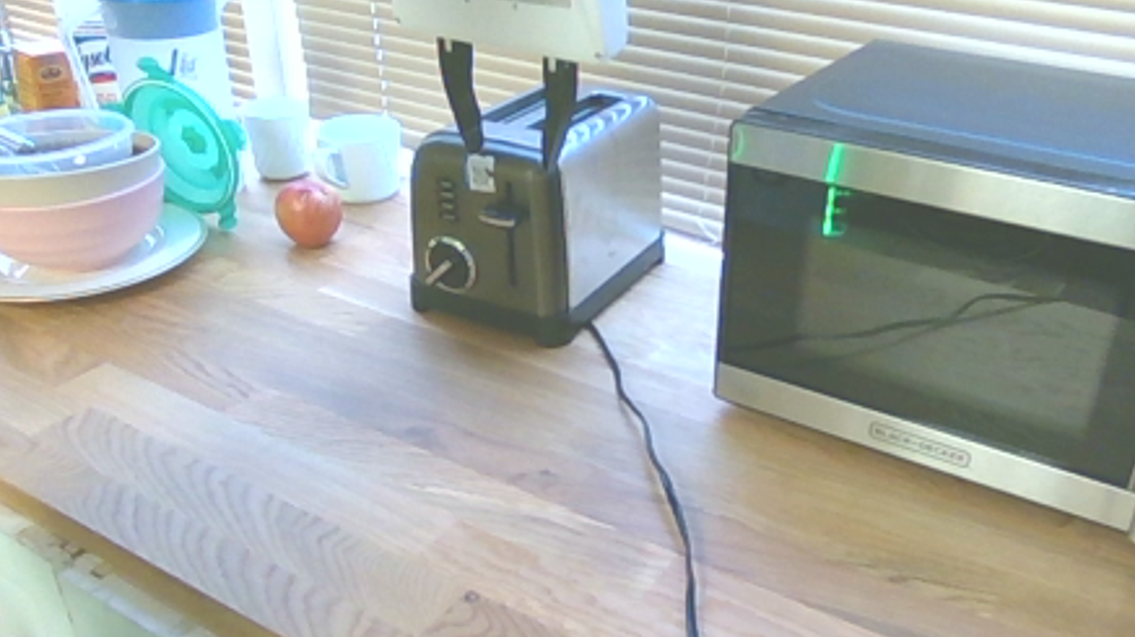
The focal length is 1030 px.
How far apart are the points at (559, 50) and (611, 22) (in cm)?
4.9
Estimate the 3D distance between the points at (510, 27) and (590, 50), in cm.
7.1
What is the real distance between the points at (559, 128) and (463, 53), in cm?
10.0
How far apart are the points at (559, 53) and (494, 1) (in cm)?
6.3
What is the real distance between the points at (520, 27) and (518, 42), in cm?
1.3
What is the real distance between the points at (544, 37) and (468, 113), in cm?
11.4
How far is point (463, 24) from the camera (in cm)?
79.2
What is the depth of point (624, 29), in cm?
74.9
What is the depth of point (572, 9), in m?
0.737
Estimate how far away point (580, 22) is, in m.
0.739
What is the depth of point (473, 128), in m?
0.857
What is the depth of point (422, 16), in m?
0.809
